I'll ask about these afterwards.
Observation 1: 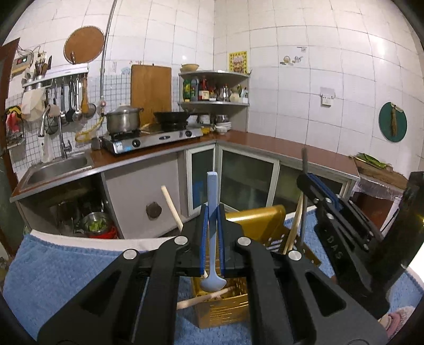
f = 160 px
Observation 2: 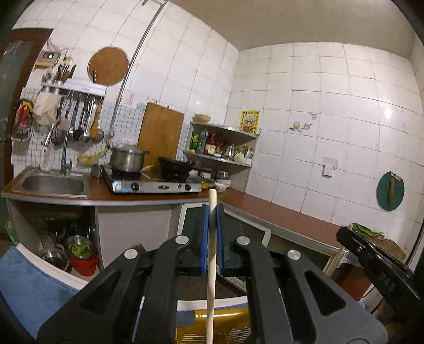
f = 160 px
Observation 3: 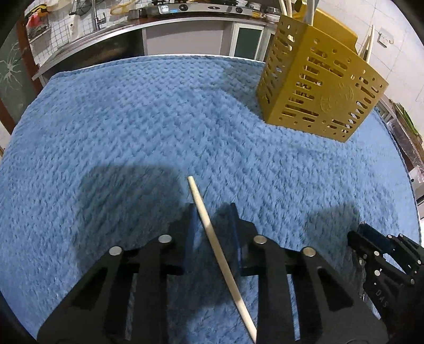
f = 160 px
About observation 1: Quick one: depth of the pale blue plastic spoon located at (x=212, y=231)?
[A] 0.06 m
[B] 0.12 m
B
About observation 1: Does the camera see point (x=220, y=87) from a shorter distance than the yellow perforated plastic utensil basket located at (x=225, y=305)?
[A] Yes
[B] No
B
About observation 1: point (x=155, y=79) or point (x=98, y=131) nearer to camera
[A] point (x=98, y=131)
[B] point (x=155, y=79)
A
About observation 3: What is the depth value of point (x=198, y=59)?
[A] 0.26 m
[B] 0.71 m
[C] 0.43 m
A
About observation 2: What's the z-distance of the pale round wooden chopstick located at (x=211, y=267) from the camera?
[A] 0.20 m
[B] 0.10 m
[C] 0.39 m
B
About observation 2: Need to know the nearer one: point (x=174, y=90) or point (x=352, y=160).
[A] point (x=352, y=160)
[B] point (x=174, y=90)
A
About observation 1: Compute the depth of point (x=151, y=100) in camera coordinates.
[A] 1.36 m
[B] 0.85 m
A
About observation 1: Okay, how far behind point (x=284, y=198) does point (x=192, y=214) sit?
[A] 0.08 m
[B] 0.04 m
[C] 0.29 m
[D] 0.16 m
C
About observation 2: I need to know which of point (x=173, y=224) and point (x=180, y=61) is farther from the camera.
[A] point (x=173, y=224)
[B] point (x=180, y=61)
B
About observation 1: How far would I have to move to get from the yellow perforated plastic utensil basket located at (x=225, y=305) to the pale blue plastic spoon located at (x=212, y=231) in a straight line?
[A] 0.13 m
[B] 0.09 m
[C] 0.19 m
B
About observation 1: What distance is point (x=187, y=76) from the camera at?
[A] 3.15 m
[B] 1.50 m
B
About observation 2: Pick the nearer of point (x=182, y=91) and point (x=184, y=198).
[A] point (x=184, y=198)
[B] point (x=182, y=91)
A
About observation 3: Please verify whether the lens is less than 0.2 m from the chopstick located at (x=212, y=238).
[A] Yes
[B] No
A
